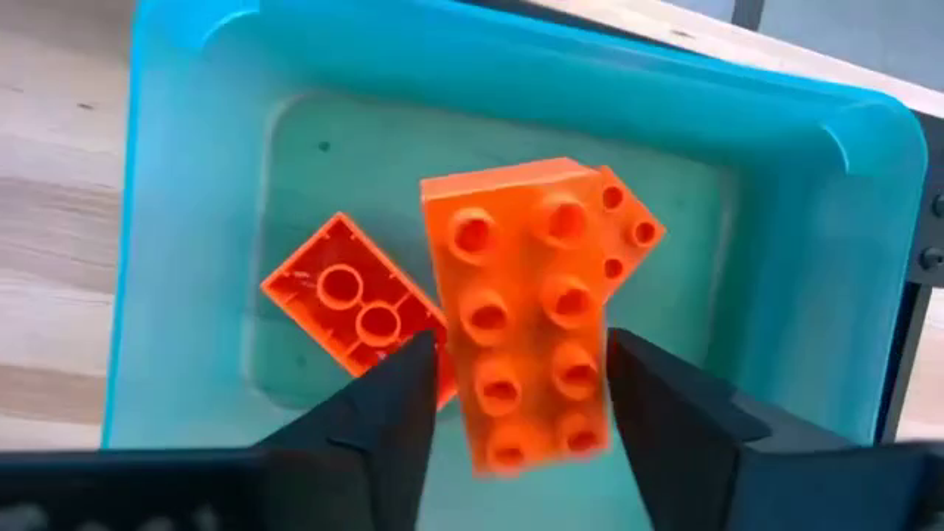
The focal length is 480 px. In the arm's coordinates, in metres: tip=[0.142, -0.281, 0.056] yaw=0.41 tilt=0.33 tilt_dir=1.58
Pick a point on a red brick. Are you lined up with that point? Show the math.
Red brick: at (521, 334)
Going straight down, the gripper lands at: (528, 347)
Gap right in the image ≈ -0.004 m
Gap up in the image ≈ 0.005 m
Image right, in the arm's axes = (cos(yaw), sin(yaw)) = (cos(0.41), sin(0.41)) = (0.917, 0.399)
Image up, in the arm's axes = (-sin(yaw), cos(yaw)) = (-0.399, 0.917)
Move = gap right × image right + gap up × image up = -0.004 × (0.917, 0.399) + 0.005 × (-0.399, 0.917) = (-0.006, 0.003) m
New position = tip + move = (0.142, -0.281) + (-0.006, 0.003) = (0.136, -0.278) m
Distance to move = √((-0.006)² + 0.003²) = 0.007 m
Lined up (within 0.02 m)? 0.007 < 0.02, so yes
